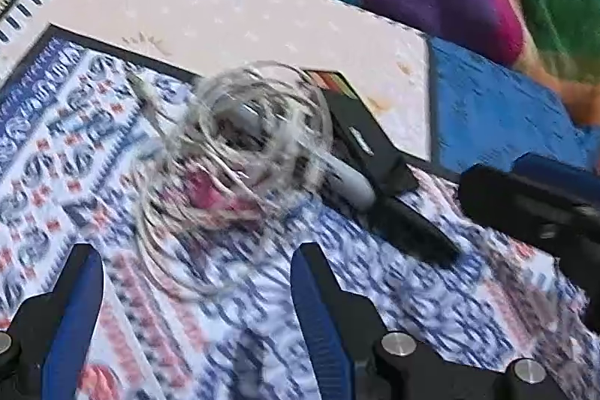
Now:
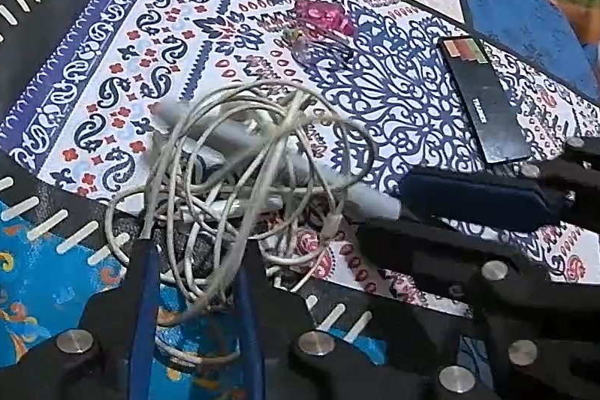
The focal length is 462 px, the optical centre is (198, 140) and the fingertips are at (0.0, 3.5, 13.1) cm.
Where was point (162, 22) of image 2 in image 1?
[27, 207]
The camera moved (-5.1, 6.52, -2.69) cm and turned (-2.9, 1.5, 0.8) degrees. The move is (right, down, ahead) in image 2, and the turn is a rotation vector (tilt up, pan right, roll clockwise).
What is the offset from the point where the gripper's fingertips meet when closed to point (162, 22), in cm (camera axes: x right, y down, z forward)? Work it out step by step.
Same point in image 1: (27, 207)
Lens distortion: small
With the camera's turn undone = (27, 207) rotated by (2.9, -1.5, -0.8) degrees = (15, 186)
Parallax in y = 186 - 22 = 164 px
Pixels from centre = 186 - 140 = 46 px
Depth = (focal length * move down - pixels from centre * move ahead) / parallax = (462 * 6.52 - 46 * (-2.69)) / 164 = (3012.24 - (-123.74)) / 164 = 3135.98 / 164 = 19.1 cm
Right of the camera = (x - centre x) * depth / focal length = (162 - 198) * 19.1 / 462 = -1.5 cm
Down from the camera = (y - centre y) * depth / focal length = (22 - 140) * 19.1 / 462 = -4.9 cm
From the fingertips = (right, down, depth) - fingertips = (-1.5, -4.9, 19.1) - (0.0, 3.5, 13.1) = (-1.5, -8.4, 6.0) cm
Between the fingers? no
